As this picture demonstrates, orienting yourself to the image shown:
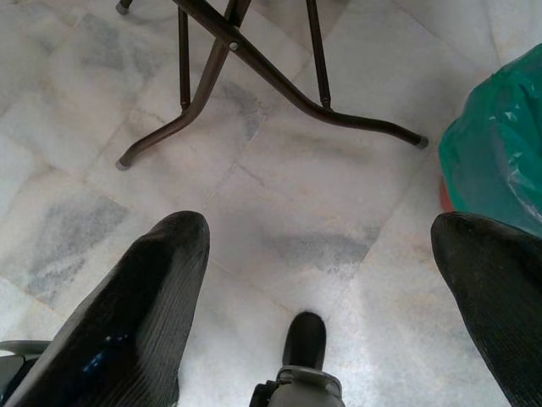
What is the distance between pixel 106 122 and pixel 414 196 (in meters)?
0.682

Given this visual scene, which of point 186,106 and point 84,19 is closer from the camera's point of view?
point 186,106

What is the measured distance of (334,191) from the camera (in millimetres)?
682

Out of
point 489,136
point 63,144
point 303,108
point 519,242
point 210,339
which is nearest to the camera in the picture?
point 519,242

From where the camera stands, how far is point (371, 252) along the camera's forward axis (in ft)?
2.139

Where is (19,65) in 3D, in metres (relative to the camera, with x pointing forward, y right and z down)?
(0.848, -0.626, -0.350)

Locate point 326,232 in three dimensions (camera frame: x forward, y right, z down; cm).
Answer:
(66.7, 10.7, 5.2)

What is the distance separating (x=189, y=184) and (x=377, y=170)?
1.259 feet

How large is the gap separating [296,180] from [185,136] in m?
0.262

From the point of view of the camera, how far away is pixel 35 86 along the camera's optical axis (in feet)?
2.710

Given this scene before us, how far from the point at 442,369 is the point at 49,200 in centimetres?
84.9

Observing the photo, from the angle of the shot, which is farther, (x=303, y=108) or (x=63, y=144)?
(x=63, y=144)

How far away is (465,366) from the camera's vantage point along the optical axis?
60.3cm

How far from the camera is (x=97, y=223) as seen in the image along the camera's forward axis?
719mm

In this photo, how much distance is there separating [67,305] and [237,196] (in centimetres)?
40.3

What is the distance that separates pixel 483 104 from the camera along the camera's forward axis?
427 mm

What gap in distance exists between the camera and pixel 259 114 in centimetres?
73.1

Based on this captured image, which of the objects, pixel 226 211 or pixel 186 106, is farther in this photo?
pixel 226 211

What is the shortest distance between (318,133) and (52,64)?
0.675m

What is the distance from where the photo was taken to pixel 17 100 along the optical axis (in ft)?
2.696

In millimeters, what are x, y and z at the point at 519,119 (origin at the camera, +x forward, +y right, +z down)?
(396, 288, -101)

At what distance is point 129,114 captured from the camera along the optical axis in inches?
30.35

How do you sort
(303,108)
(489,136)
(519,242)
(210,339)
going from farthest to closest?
(210,339), (303,108), (489,136), (519,242)
